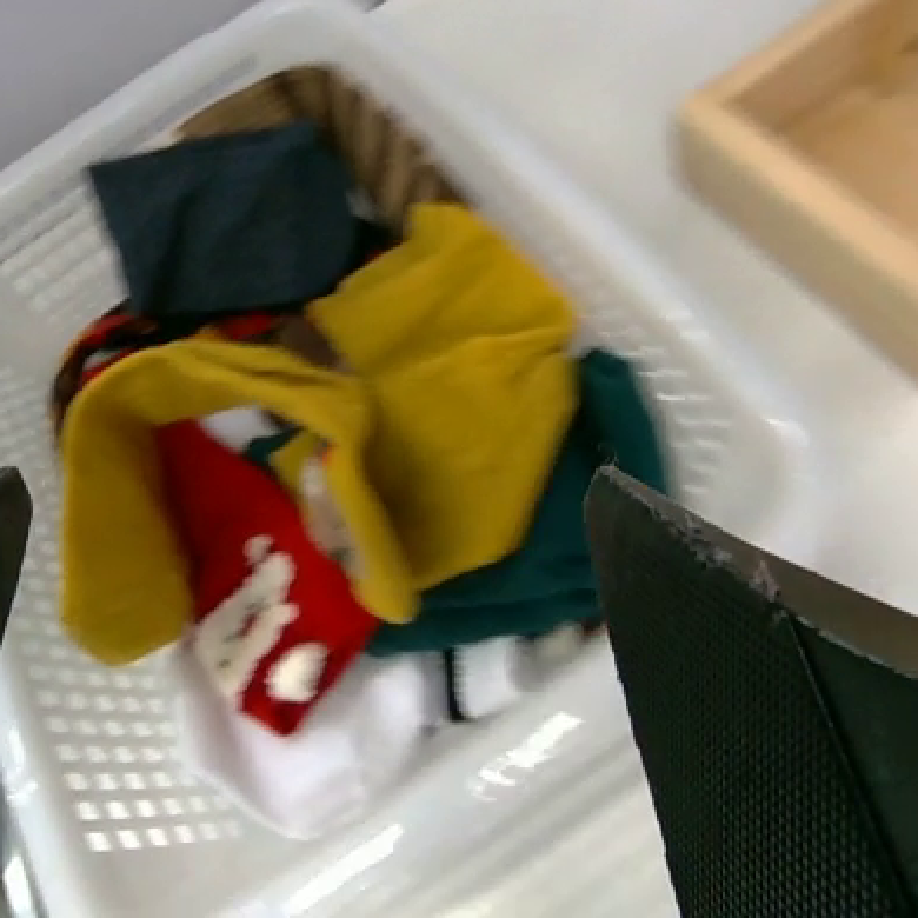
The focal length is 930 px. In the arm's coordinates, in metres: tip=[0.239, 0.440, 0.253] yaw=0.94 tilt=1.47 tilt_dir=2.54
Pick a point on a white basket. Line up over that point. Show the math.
White basket: pixel (544, 822)
Going straight down, the gripper lands at: (518, 758)
Offset right in the picture ≈ 0.007 m
Offset up in the picture ≈ -0.021 m
Picture right, in the arm's axes = (cos(yaw), sin(yaw)) = (cos(0.94), sin(0.94)) = (0.590, 0.808)
Picture up, in the arm's axes = (-sin(yaw), cos(yaw)) = (-0.808, 0.590)
Move = offset right × picture right + offset up × picture up = 0.007 × (0.590, 0.808) + (-0.021) × (-0.808, 0.590) = (0.021, -0.007) m
Target = tip + move = (0.239, 0.440) + (0.021, -0.007) = (0.260, 0.433) m
Distance to move = √(0.021² + (-0.007)²) = 0.022 m
Lined up to begin with (within 0.02 m)? 0.022 ≥ 0.02, so no
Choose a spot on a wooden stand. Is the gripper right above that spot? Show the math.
Wooden stand: pixel (895, 147)
Going straight down, the gripper lands at: (518, 758)
Offset right in the picture ≈ 0.197 m
Offset up in the picture ≈ 0.237 m
Picture right, in the arm's axes = (cos(yaw), sin(yaw)) = (cos(0.94), sin(0.94)) = (0.590, 0.808)
Picture up, in the arm's axes = (-sin(yaw), cos(yaw)) = (-0.808, 0.590)
Move = offset right × picture right + offset up × picture up = 0.197 × (0.590, 0.808) + 0.237 × (-0.808, 0.590) = (-0.075, 0.299) m
Target = tip + move = (0.239, 0.440) + (-0.075, 0.299) = (0.164, 0.739) m
Distance to move = √((-0.075)² + 0.299²) = 0.308 m
Lined up (within 0.02 m)? 0.308 ≥ 0.02, so no
